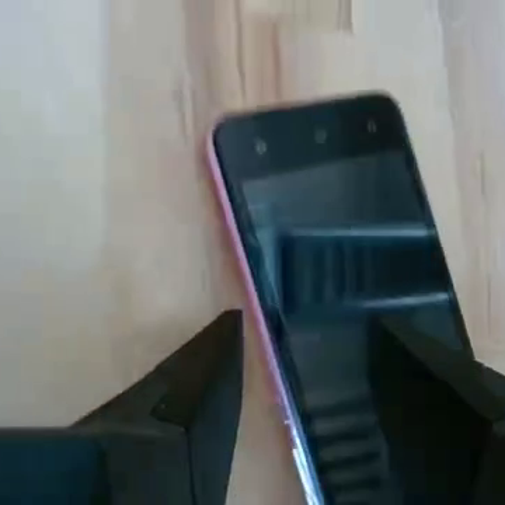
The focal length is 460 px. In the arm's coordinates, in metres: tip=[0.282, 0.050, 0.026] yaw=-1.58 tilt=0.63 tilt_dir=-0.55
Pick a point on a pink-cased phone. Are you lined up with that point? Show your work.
Pink-cased phone: pixel (270, 355)
Where the gripper would land, going straight down: (264, 332)
Error right in the image: about 0.003 m
Error up in the image: about -0.007 m
Image right, in the arm's axes = (cos(yaw), sin(yaw)) = (cos(-1.58), sin(-1.58)) = (-0.009, -1.000)
Image up, in the arm's axes = (-sin(yaw), cos(yaw)) = (1.000, -0.009)
Move = error right * image right + error up * image up = 0.003 * (-0.009, -1.000) + (-0.007) * (1.000, -0.009) = (-0.007, -0.003) m
New position = tip + move = (0.282, 0.050) + (-0.007, -0.003) = (0.275, 0.047) m
Distance to move = sqrt((-0.007)^2 + (-0.003)^2) = 0.008 m
Lined up (within 0.02 m)? 0.008 < 0.02, so yes
